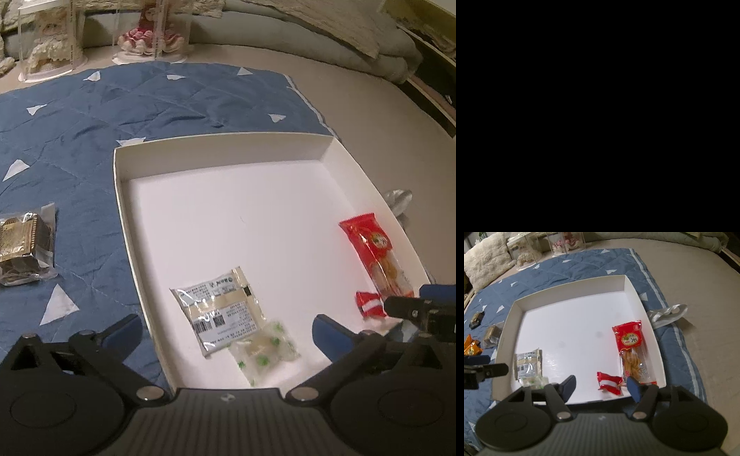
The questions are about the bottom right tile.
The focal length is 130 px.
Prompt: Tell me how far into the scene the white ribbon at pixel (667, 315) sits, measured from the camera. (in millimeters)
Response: 247 millimeters

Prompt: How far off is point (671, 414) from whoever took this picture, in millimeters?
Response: 52 millimeters

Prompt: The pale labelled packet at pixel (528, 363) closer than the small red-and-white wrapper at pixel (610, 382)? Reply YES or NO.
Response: NO

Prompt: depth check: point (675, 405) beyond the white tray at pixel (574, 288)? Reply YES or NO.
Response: NO

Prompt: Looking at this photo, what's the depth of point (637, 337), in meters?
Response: 0.218 meters

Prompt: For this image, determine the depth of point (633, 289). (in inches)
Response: 10.1 inches

